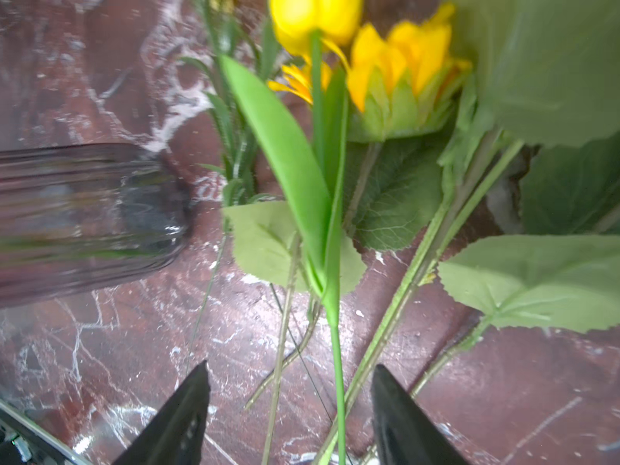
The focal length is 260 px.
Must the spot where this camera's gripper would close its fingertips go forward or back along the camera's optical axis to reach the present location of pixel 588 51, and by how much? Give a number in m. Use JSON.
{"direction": "back", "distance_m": 0.022}

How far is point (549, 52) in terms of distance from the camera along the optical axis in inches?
3.13

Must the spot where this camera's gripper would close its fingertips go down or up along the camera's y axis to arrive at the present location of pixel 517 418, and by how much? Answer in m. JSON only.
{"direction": "down", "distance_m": 0.053}

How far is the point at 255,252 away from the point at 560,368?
17.8 centimetres

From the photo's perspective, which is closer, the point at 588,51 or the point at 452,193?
the point at 588,51

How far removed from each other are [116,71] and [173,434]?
10.93 inches

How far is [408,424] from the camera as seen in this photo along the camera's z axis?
0.232 ft

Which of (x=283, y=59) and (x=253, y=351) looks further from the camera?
(x=253, y=351)

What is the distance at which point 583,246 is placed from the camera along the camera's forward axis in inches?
3.90

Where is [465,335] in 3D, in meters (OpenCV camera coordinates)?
(0.093, 0.058, 0.168)

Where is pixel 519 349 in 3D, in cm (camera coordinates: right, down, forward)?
(11.9, 6.2, 16.1)

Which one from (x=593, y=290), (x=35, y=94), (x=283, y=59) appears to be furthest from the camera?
(x=35, y=94)

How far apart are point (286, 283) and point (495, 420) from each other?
5.84 inches

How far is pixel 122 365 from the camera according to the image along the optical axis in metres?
0.285

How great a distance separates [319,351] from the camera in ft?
0.661

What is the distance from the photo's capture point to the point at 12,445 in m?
0.376

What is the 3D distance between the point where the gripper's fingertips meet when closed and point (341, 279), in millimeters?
74

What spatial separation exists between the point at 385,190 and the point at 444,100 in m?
0.050

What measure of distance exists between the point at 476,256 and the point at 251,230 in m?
0.104

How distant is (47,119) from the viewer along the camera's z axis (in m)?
0.258

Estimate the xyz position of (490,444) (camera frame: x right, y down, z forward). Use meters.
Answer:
(0.111, 0.123, 0.175)

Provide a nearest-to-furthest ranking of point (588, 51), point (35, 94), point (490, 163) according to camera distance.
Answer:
point (588, 51), point (490, 163), point (35, 94)

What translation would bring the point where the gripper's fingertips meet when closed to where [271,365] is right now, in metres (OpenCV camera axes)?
(-0.025, 0.055, 0.123)

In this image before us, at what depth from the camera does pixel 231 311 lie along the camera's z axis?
0.728 ft

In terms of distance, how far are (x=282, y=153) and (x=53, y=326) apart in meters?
0.428

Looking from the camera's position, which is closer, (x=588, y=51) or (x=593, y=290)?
(x=588, y=51)

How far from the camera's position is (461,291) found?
0.475ft
